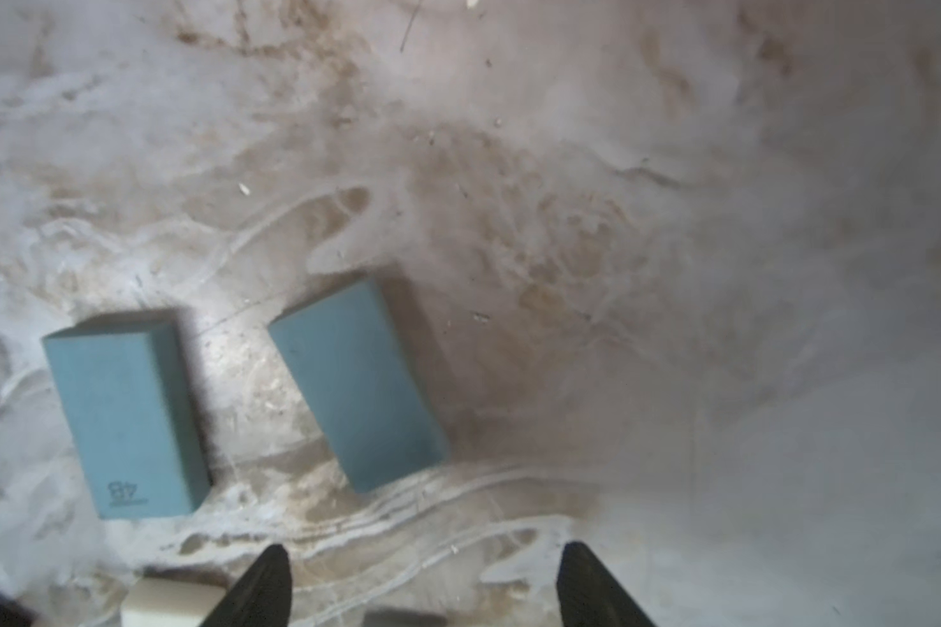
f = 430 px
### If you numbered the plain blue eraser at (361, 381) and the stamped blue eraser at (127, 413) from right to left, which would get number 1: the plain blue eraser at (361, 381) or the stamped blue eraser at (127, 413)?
The plain blue eraser.

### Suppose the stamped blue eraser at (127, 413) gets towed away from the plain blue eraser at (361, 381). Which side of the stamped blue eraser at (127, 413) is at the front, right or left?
Left.

